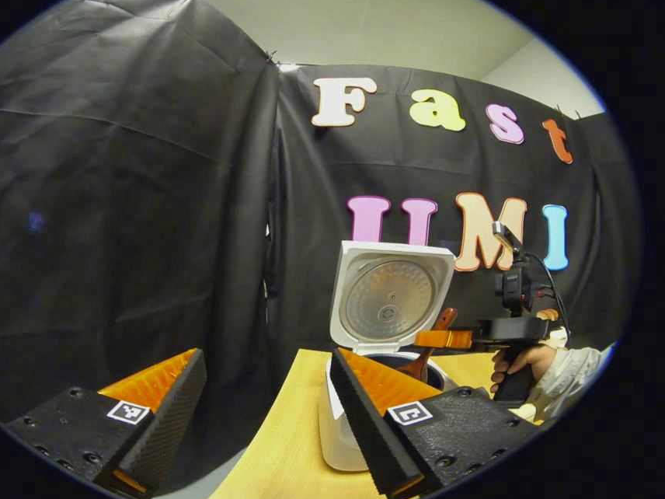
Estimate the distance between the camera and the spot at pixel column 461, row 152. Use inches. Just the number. 30.2
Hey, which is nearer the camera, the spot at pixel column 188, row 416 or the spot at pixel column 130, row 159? spot at pixel column 188, row 416
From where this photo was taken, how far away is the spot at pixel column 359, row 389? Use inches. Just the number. 4.0
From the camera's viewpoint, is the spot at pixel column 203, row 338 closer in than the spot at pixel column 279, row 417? No
